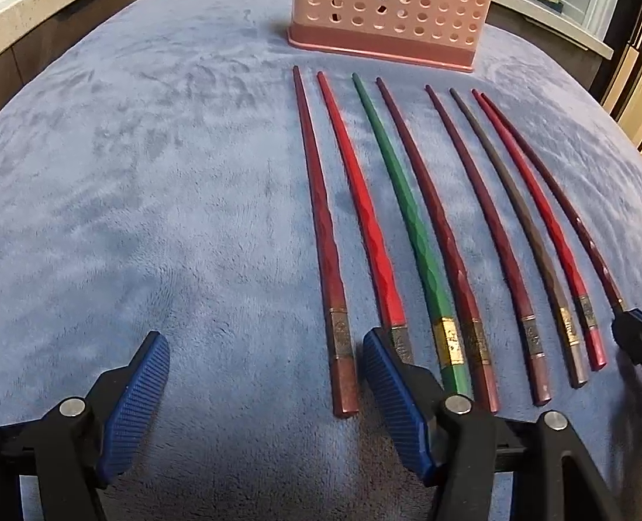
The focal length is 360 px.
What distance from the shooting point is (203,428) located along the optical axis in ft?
0.342

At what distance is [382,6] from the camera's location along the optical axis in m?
0.247

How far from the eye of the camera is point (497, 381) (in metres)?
0.129

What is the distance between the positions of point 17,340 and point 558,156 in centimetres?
36.0

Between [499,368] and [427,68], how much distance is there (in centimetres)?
26.8

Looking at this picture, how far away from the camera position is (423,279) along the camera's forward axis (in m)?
0.151

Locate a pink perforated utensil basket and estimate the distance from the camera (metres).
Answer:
(386, 6), 0.244 metres

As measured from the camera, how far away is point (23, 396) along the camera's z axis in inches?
3.64

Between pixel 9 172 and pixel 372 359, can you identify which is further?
pixel 9 172

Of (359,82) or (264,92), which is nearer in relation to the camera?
(264,92)

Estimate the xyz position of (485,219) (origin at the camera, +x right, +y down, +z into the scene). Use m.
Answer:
(0.090, -0.021, 0.180)

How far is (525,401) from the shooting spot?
0.124 m

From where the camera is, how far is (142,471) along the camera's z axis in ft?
0.300

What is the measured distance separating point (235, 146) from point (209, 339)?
0.359ft

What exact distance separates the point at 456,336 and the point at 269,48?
0.266m

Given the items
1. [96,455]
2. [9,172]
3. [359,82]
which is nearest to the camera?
[96,455]

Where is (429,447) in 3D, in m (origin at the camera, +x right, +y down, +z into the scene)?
(0.026, 0.042, 0.071)

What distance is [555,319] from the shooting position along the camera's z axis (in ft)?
0.491
